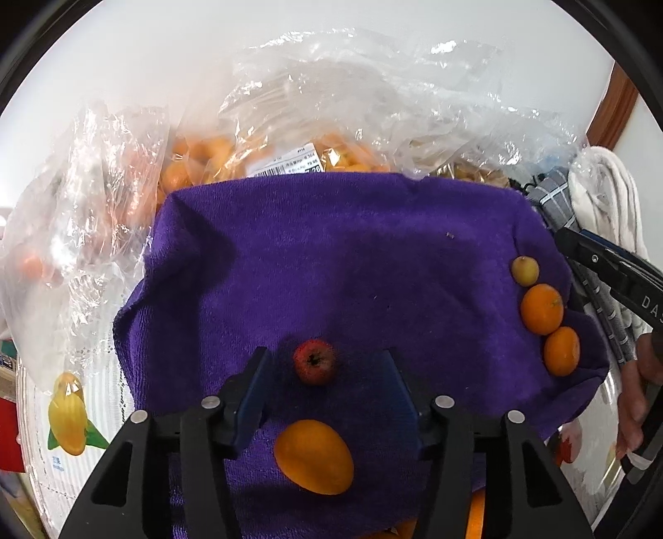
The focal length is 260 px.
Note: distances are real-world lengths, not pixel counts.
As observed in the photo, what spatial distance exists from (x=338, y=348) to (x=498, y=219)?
20.3cm

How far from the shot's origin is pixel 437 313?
15.8cm

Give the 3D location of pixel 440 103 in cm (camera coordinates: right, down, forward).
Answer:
(10.6, -17.2, 17.5)

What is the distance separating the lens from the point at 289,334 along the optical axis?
14.3cm

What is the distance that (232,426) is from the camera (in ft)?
0.214

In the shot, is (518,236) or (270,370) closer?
(270,370)

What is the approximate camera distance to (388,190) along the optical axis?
179 mm

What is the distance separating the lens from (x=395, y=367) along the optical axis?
0.095m

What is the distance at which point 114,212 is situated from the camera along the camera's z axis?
0.130 meters

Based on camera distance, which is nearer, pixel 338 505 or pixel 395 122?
pixel 338 505

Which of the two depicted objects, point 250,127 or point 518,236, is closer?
point 250,127

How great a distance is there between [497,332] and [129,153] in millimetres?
304

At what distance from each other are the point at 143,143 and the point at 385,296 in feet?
0.699

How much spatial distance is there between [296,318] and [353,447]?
8.0cm

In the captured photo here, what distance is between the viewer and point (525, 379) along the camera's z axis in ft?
0.450

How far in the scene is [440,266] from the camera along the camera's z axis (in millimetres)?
178

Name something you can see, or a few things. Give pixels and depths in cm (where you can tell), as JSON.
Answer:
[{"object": "purple towel", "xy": [331, 257], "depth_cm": 17.1}, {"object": "small red fruit", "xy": [314, 362], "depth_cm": 11.9}, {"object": "fruit-printed tablecloth", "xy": [70, 414]}, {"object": "yellow-green fruit", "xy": [525, 270], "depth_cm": 16.4}, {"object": "orange oval fruit", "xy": [314, 456], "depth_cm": 8.9}]

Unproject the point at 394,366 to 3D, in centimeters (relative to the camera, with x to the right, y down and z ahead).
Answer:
(2.7, 3.2, 9.6)
